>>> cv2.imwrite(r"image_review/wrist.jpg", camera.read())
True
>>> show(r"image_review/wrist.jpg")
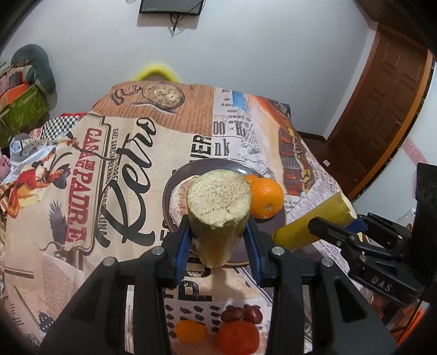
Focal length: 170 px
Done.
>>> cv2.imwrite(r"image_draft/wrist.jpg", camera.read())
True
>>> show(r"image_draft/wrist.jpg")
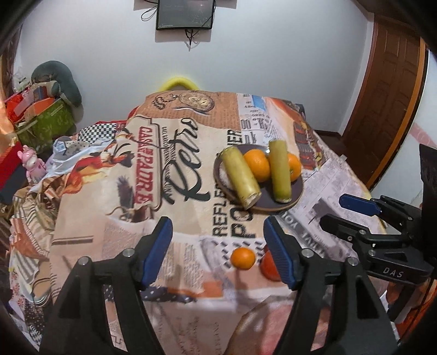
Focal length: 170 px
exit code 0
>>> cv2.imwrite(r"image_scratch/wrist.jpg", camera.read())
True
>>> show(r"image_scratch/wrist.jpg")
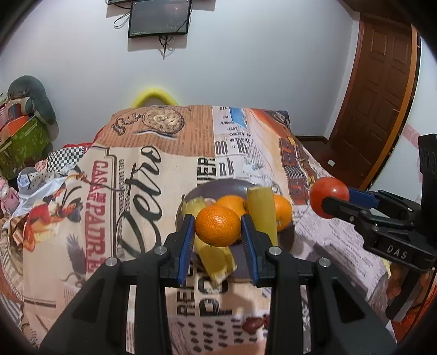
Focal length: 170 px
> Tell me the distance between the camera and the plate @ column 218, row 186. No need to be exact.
Approx. 315 mm
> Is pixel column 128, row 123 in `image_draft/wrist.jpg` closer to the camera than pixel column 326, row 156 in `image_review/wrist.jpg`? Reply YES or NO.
YES
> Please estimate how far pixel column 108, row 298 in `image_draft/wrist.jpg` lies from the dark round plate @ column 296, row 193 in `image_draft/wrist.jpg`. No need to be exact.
Approx. 385 mm
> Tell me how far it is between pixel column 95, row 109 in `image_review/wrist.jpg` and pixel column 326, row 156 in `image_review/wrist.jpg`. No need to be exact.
Approx. 2166 mm
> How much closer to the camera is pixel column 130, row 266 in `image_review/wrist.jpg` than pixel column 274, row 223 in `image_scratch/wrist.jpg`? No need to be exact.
140 mm
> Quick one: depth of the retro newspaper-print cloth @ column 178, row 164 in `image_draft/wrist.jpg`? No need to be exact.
Approx. 338 mm
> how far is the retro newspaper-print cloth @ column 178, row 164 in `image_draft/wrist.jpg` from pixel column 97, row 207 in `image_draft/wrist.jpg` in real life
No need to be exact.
Approx. 183 mm
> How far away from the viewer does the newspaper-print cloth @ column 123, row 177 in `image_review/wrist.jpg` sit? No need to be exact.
Approx. 236 mm
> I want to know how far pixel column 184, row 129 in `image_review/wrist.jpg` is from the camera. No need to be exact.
Approx. 378 mm
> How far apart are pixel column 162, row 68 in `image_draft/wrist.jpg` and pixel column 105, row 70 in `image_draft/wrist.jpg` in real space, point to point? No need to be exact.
Approx. 479 mm
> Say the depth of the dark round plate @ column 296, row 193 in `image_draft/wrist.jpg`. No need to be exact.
Approx. 310 mm
